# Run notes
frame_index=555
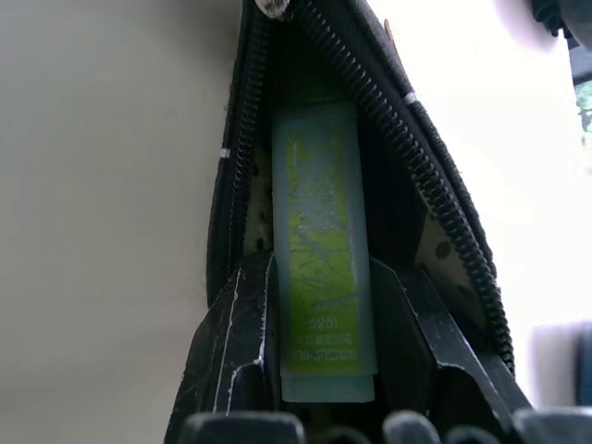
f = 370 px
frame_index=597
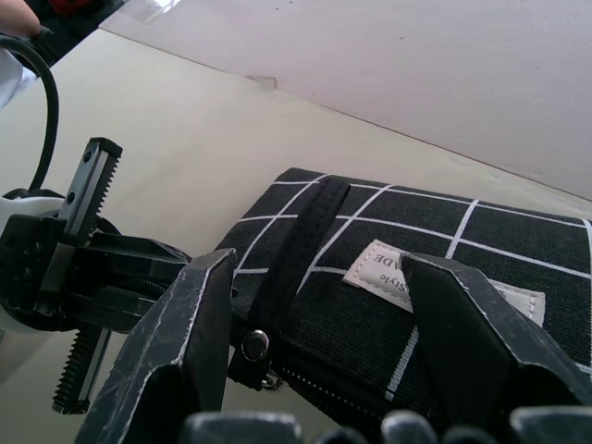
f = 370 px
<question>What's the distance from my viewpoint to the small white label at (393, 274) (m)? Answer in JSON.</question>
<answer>{"answer_m": 0.126}</answer>
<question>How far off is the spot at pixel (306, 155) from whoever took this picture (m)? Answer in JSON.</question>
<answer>{"answer_m": 0.233}</answer>
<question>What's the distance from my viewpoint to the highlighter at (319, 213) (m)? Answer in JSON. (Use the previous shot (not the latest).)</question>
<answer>{"answer_m": 0.088}</answer>
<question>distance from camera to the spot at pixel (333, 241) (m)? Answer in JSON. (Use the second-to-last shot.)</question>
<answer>{"answer_m": 0.086}</answer>
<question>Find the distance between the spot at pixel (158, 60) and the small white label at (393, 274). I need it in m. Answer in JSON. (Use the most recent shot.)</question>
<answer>{"answer_m": 0.374}</answer>
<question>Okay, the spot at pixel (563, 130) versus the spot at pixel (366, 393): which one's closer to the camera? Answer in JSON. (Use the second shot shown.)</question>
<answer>{"answer": "spot at pixel (366, 393)"}</answer>
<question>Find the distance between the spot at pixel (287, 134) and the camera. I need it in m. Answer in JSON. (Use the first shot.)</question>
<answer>{"answer_m": 0.091}</answer>
